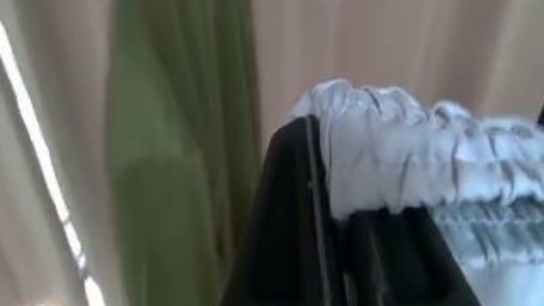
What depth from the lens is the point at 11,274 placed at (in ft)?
3.333

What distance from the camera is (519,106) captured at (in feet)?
3.331

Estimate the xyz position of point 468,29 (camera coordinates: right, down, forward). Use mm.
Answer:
(317, -199, 884)

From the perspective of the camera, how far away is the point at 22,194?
35.83 inches

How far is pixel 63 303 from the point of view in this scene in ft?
3.613

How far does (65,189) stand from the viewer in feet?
2.984

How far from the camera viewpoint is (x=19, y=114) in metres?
0.807

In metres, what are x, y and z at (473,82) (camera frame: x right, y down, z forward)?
(0.353, -0.123, 0.958)

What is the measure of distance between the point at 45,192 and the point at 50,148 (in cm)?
10.3

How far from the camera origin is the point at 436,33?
87.5 centimetres

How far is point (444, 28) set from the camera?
871 millimetres

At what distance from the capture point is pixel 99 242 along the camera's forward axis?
100.8 cm

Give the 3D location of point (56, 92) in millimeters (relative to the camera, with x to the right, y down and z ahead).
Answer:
(-304, -86, 792)
